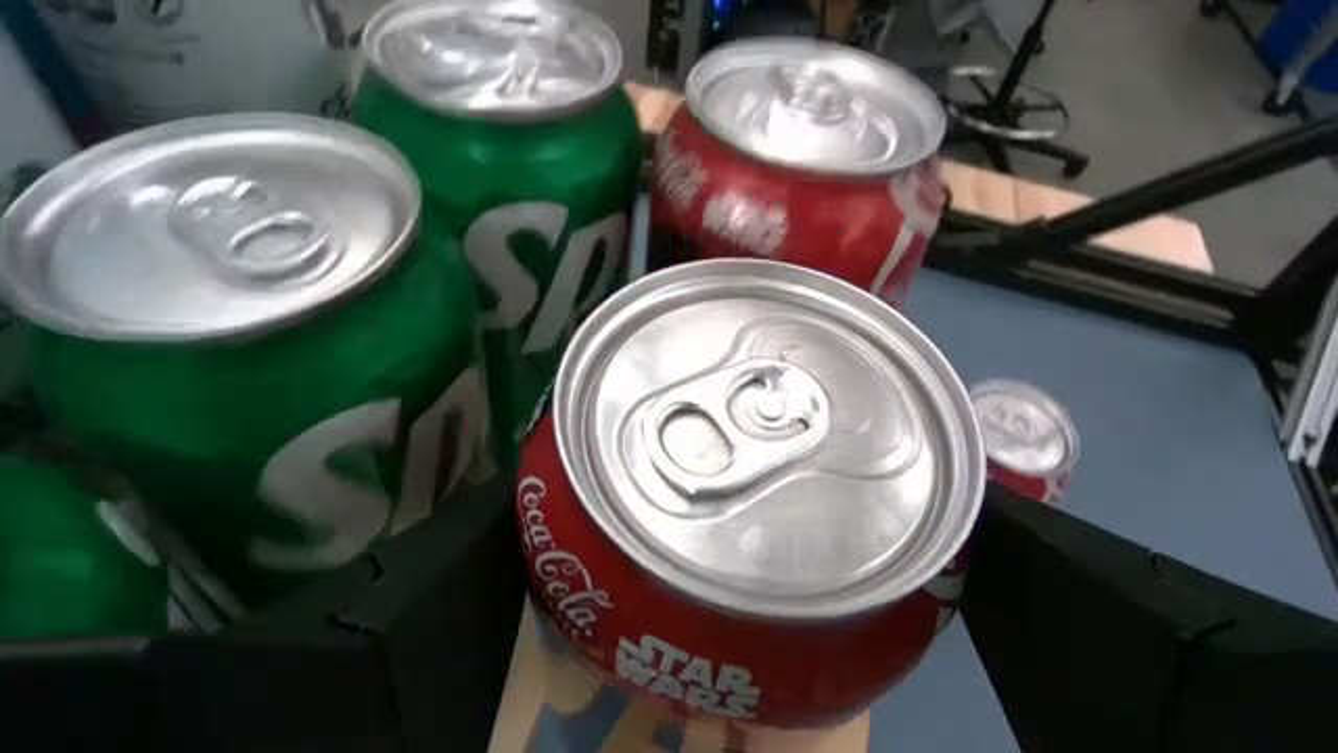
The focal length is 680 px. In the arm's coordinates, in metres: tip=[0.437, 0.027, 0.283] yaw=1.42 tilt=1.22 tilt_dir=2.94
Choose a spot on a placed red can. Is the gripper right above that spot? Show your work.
Placed red can: pixel (749, 492)
Spot straight below the gripper: (737, 502)
Gap right in the image ~ -0.005 m
Gap up in the image ~ -0.017 m
Image right, in the arm's axes = (cos(yaw), sin(yaw)) = (cos(1.42), sin(1.42)) = (0.150, 0.989)
Image up, in the arm's axes = (-sin(yaw), cos(yaw)) = (-0.989, 0.150)
Move = gap right * image right + gap up * image up = -0.005 * (0.150, 0.989) + (-0.017) * (-0.989, 0.150) = (0.016, -0.007) m
Target = tip + move = (0.437, 0.027) + (0.016, -0.007) = (0.453, 0.020) m
Length of the move = sqrt(0.016**2 + (-0.007)**2) = 0.017 m
Lined up (within 0.02 m)? 0.017 < 0.02, so yes
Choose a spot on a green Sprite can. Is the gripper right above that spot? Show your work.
Green Sprite can: pixel (243, 302)
Spot straight below the gripper: (737, 502)
Gap right in the image ~ -0.074 m
Gap up in the image ~ 0.008 m
Image right, in the arm's axes = (cos(yaw), sin(yaw)) = (cos(1.42), sin(1.42)) = (0.150, 0.989)
Image up, in the arm's axes = (-sin(yaw), cos(yaw)) = (-0.989, 0.150)
Move = gap right * image right + gap up * image up = -0.074 * (0.150, 0.989) + 0.008 * (-0.989, 0.150) = (-0.019, -0.072) m
Target = tip + move = (0.437, 0.027) + (-0.019, -0.072) = (0.418, -0.045) m
Length of the move = sqrt((-0.019)**2 + (-0.072)**2) = 0.074 m
Lined up (within 0.02 m)? 0.074 >= 0.02, so no
